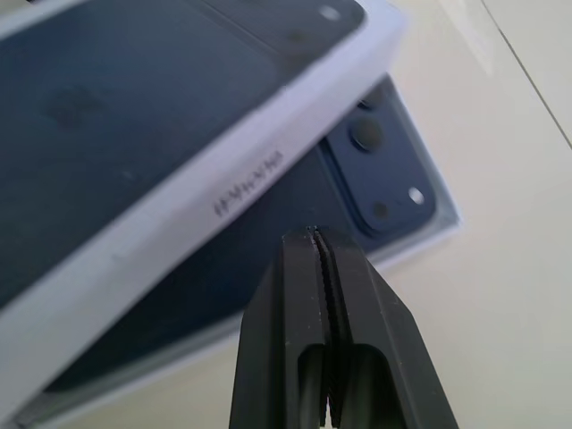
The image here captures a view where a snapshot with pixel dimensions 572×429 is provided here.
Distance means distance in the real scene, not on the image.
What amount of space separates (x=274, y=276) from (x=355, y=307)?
0.057 ft

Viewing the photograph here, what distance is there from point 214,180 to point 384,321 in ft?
0.172

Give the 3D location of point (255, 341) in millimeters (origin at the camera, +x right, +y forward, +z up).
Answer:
(-5, 61, -22)

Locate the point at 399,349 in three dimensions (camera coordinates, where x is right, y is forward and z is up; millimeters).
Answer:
(20, 59, -23)

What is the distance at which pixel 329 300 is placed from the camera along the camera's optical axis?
0.066 meters

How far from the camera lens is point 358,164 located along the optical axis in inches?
5.42

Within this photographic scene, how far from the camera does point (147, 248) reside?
84 mm

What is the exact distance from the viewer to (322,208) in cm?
12.6

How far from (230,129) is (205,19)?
42 mm

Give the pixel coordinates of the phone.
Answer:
[376,171]

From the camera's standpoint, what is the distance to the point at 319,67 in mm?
102

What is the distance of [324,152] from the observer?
5.21 inches

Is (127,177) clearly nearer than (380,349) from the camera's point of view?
No

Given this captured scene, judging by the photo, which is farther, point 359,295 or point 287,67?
point 287,67

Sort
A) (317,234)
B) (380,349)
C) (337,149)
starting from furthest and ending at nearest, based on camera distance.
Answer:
(337,149) > (317,234) > (380,349)

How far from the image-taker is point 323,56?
0.103 meters

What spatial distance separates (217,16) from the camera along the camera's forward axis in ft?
0.356

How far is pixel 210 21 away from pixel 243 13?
0.035 feet
